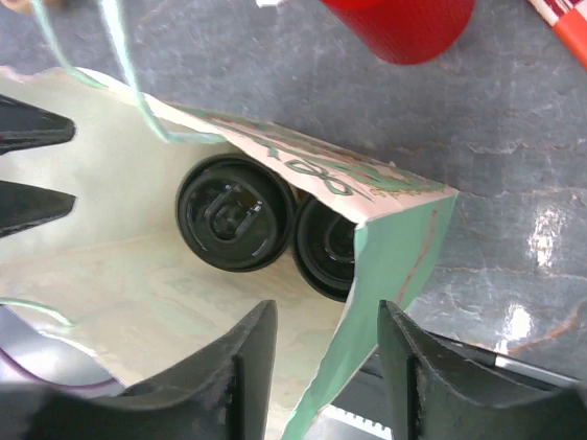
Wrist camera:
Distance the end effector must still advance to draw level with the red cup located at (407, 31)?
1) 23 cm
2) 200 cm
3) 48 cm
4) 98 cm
1
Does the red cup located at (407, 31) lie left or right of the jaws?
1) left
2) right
2
